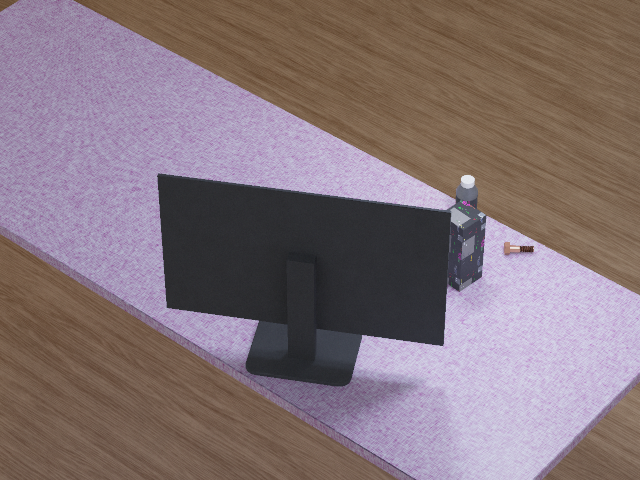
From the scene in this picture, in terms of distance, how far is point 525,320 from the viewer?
13.660 feet

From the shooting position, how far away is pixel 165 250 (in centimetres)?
397.3

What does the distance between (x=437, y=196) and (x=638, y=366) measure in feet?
2.173

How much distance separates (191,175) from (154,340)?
2.326ft

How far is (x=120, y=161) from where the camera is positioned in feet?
14.946

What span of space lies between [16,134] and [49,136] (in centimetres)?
7.8

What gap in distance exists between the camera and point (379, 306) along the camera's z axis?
3.959m

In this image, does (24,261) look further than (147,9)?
No

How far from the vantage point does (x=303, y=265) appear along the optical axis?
3.889m

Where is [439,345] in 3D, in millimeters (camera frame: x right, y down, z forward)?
(241, 213, 3998)

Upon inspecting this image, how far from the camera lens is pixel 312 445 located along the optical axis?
4.814 m

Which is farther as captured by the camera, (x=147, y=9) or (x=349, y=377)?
(x=147, y=9)

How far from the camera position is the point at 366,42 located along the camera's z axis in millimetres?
6047

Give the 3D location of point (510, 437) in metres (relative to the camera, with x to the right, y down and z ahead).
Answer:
(0.376, 0.390, 3.916)

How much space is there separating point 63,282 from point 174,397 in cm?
52.6

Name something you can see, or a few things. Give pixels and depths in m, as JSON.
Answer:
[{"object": "monitor", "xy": [305, 271], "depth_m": 3.898}]

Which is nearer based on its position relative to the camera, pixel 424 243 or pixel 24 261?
pixel 424 243

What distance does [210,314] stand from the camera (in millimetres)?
4178
